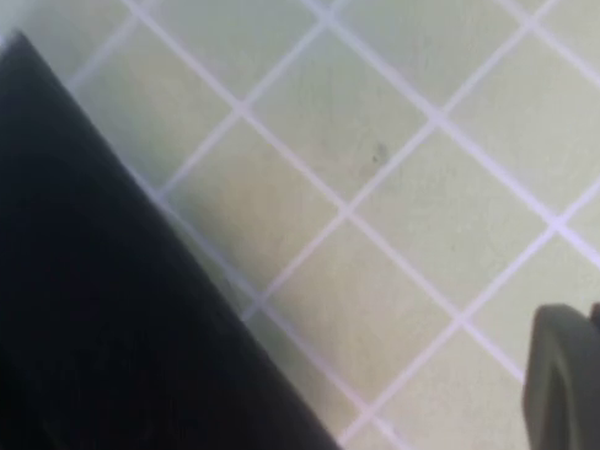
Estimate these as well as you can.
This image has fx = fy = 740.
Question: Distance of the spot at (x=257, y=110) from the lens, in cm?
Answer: 26.8

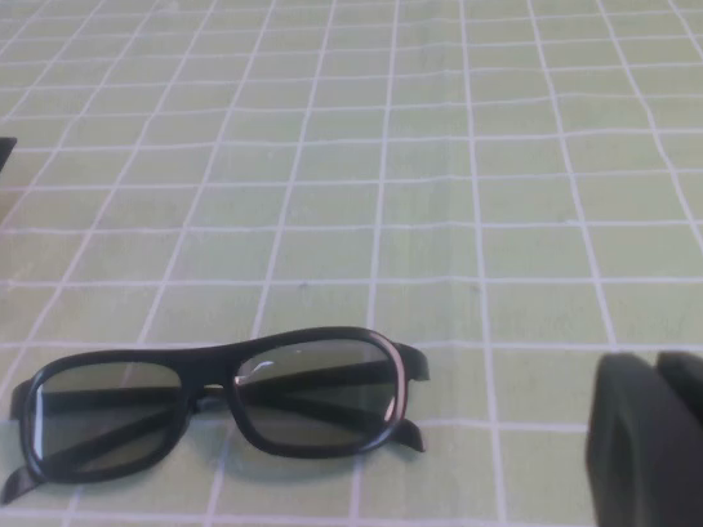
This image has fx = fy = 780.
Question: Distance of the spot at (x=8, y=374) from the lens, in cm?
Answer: 32.0

